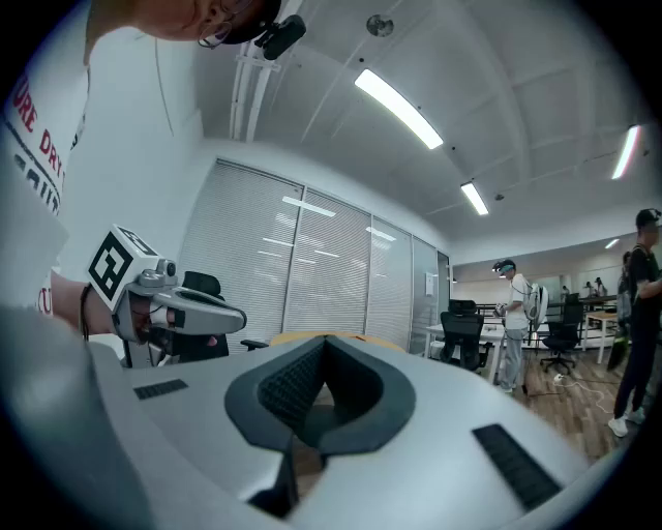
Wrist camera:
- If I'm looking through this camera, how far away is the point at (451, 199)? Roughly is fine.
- It's roughly 303 centimeters from the lens.
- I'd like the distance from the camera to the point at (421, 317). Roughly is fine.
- The depth is 273 centimeters.
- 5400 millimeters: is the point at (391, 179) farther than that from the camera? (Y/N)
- N.
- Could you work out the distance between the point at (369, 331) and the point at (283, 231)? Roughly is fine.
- About 174 centimeters, straight-line.
